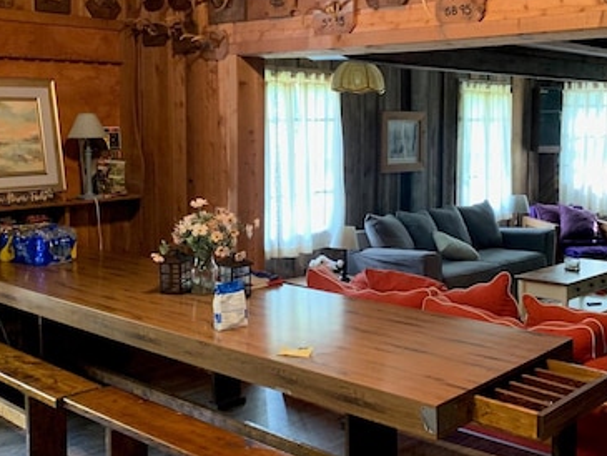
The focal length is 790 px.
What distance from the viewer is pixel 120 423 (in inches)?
118

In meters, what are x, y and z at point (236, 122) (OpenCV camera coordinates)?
(-0.37, -0.60, 4.49)

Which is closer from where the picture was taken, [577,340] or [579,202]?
[577,340]

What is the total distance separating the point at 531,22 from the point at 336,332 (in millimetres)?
1464

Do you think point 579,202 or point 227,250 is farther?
point 579,202

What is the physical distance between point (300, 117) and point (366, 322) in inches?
163

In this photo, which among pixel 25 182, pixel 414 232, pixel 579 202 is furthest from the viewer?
pixel 579 202

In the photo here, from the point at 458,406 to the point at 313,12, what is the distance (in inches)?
93.6

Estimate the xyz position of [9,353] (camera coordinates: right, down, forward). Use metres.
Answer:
(-1.40, 0.59, 3.92)

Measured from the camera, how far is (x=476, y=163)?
889 cm

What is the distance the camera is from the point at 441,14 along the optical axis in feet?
11.2

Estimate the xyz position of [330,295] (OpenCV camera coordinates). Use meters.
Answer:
(0.12, 0.30, 3.63)

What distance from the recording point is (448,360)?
102 inches

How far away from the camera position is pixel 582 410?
2335 mm

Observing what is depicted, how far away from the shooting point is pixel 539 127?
9352mm

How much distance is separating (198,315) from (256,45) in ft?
5.66

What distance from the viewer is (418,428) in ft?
7.31

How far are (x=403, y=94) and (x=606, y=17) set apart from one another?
5201mm

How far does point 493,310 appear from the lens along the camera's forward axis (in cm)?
363

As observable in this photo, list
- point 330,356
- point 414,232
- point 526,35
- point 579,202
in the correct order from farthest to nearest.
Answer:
point 579,202
point 414,232
point 526,35
point 330,356

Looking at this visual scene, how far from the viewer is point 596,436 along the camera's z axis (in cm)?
348

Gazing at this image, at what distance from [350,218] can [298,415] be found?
11.8 ft

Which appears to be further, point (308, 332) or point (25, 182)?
point (25, 182)
